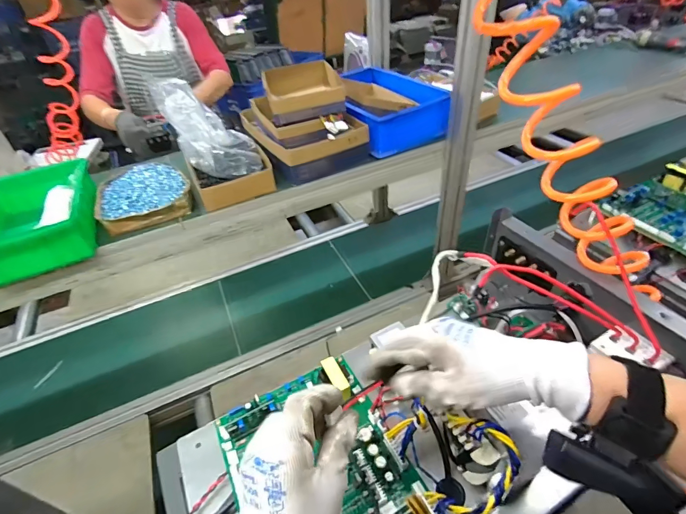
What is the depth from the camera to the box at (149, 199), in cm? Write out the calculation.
Edges: (94, 209), (190, 183)
True size parallel to the image plane ≈ 18.4 cm
Apparent size = sqrt((190 - 94)^2 + (209 - 183)^2) = 99 px
Focal length ≈ 370 px
Depth = focal length * true size / apparent size = 370 * 18.4 / 99 = 68.8 cm
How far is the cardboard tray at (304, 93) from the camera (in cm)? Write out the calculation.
Edges: (267, 99), (343, 81)
True size parallel to the image plane ≈ 15.2 cm
Apparent size = sqrt((343 - 267)^2 + (99 - 81)^2) = 78 px
Depth = focal length * true size / apparent size = 370 * 15.2 / 78 = 72.1 cm
